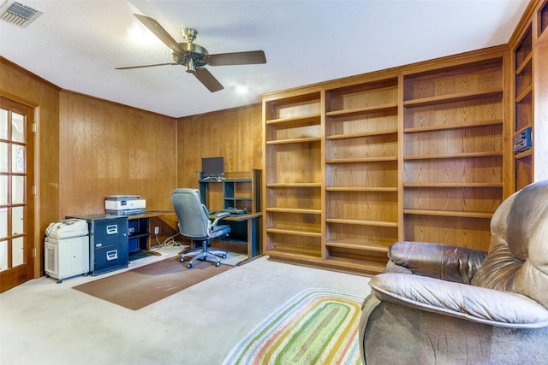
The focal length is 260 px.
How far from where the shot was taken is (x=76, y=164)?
12.0 feet

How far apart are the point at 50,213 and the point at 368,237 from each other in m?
4.05

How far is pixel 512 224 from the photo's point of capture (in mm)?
1365

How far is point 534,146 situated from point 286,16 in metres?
2.09

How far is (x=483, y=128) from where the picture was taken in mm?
2770

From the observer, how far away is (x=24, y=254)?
9.77ft

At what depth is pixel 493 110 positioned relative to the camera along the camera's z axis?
2.74m

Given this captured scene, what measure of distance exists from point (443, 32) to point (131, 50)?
2.77 meters

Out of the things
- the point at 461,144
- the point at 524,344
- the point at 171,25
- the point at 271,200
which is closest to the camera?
the point at 524,344

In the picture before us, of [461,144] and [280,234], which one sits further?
[280,234]

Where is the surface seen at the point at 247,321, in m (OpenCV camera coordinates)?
(-0.21, 1.10, 2.07)

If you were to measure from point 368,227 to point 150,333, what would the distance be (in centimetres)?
265

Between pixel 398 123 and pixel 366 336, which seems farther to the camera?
pixel 398 123

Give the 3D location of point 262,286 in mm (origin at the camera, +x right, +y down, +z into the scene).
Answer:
(-123, 1113, 2795)

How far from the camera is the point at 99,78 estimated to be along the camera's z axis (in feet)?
10.3

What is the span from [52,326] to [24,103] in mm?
2423

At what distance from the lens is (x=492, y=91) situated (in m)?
2.60

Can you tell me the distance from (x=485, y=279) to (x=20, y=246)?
4.25 meters

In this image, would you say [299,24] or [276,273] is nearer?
[299,24]

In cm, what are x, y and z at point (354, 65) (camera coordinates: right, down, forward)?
(88, -128, 287)

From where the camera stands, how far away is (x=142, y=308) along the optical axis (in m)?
2.32

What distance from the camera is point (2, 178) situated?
9.05 feet

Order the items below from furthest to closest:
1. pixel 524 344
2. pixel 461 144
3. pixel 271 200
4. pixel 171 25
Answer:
pixel 271 200 → pixel 461 144 → pixel 171 25 → pixel 524 344
